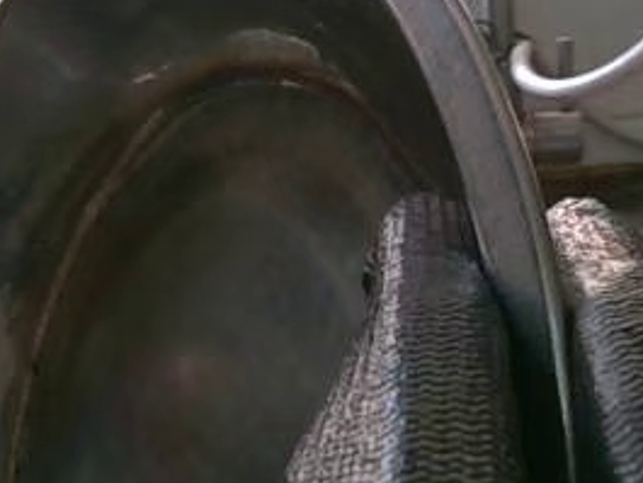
From the lens, the surface at (195, 421) is about 183mm away.
The surface at (195, 421) and the surface at (64, 180) sit about 60mm from each other.
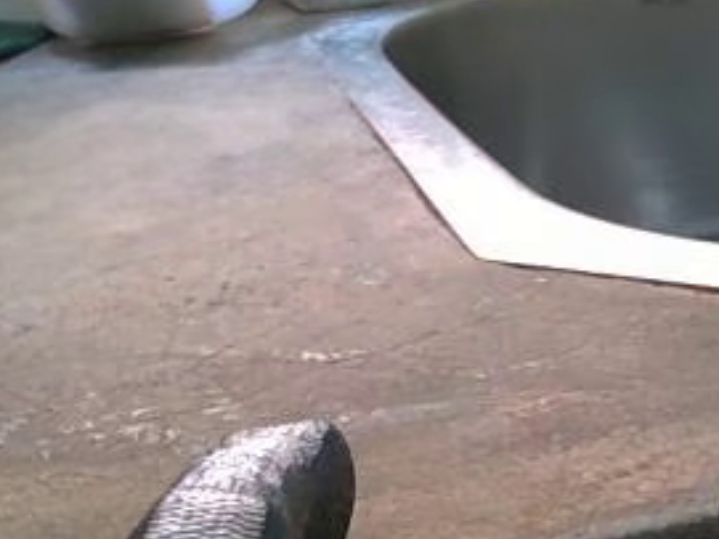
From the lens, the surface at (680, 311) is about 212mm away.
The surface at (653, 311) and the surface at (386, 296) sit about 59mm from each other.
